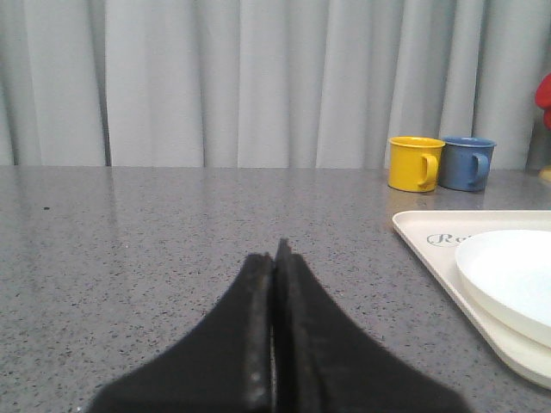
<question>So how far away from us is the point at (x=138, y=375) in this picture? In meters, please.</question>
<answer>Maybe 0.061 m.</answer>
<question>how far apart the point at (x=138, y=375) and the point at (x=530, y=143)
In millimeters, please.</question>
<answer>Estimated: 837 mm.</answer>
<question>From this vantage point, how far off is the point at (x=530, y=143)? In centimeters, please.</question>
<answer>The camera is 74.8 cm from the point at (x=530, y=143).</answer>
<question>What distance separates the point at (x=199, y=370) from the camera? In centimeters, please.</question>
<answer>About 6.3 cm from the camera.</answer>
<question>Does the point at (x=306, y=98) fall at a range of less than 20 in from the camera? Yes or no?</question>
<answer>no</answer>
